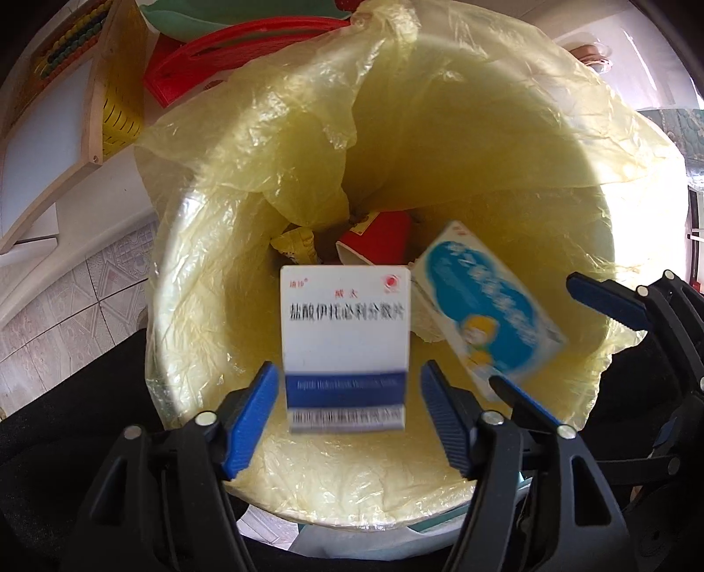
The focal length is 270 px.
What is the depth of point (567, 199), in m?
0.102
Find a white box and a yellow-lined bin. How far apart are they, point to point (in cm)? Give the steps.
White box: at (346, 343), depth ≈ 9.4 cm
Yellow-lined bin: at (185, 335), depth ≈ 7.9 cm
Gap across the image ≈ 5.5 cm
Depth gap = 9.4 - 7.9 = 1.5 cm
Distance = √(gap across the image² + depth gap²) = √(5.5² + 1.5²) = 5.7 cm
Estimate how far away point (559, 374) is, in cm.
13.2
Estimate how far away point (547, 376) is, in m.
0.137
